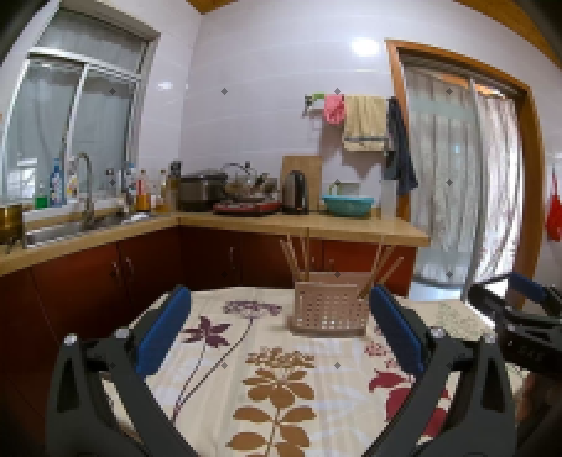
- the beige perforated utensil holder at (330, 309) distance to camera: 0.443 meters.
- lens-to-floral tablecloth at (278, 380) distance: 0.331 meters.
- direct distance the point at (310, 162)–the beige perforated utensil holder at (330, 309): 1.049 meters.
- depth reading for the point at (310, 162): 1.309 meters.
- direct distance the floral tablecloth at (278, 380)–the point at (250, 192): 0.898 meters.
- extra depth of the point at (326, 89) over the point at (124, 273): 0.507 meters.
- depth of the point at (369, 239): 0.744 meters.
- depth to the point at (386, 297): 0.096 meters.
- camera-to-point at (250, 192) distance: 1.089 meters.
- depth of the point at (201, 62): 1.458 meters.
